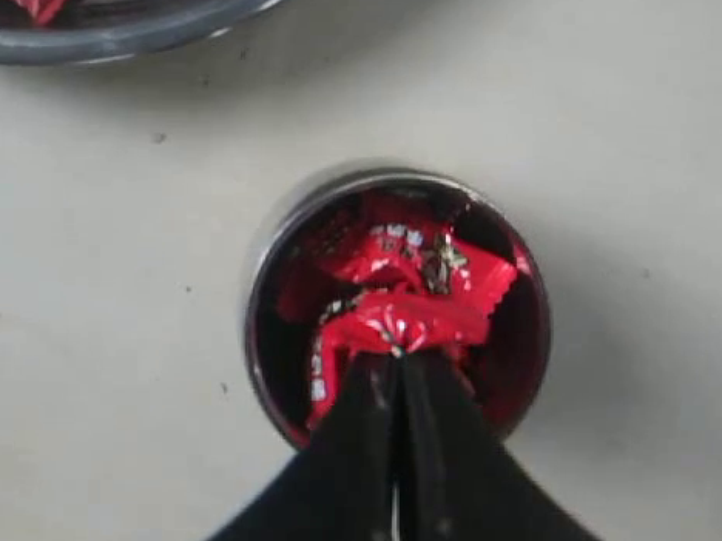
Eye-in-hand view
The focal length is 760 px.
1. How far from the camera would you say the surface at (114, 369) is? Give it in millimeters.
~240 millimeters
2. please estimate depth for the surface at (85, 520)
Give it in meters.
~0.246 meters
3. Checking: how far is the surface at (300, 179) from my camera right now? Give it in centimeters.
~23.7 centimeters
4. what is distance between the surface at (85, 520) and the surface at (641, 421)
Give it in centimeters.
~17.8 centimeters
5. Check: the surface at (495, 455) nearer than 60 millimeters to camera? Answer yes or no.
No
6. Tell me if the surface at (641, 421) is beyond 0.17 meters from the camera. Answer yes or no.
Yes
